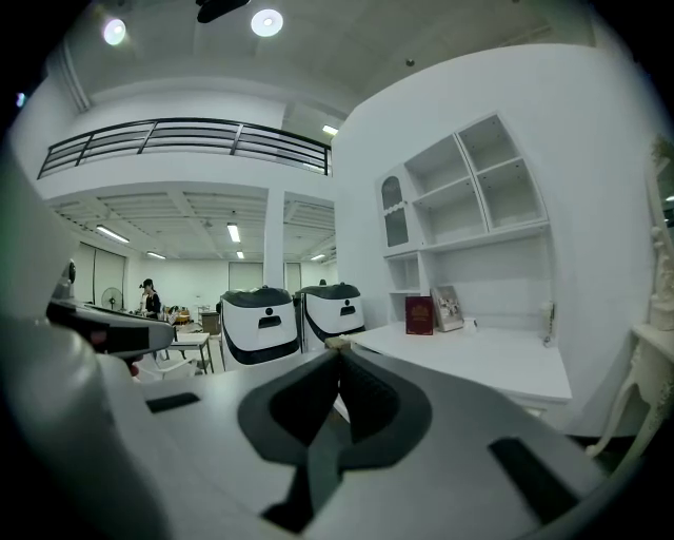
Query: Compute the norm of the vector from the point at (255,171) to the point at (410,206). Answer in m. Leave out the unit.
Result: 2.05
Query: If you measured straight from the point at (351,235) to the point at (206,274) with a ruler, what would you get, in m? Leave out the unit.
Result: 5.36
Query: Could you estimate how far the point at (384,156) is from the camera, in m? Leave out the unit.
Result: 1.46
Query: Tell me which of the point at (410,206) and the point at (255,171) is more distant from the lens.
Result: point at (255,171)
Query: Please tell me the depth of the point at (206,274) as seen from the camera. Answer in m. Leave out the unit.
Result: 4.53
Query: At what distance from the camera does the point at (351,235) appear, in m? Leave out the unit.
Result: 2.04
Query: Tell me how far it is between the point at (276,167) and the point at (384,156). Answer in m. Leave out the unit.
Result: 1.52
